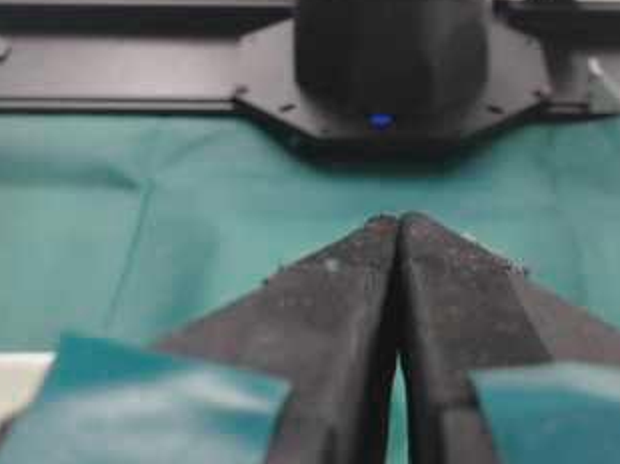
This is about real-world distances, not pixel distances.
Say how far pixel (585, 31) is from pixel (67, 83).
37.4 cm

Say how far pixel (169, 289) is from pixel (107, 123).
19.0 cm

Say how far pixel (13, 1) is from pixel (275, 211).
35.2 cm

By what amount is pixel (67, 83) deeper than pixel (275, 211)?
14.7 cm

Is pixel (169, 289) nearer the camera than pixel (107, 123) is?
yes

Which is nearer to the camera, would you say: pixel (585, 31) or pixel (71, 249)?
pixel (71, 249)

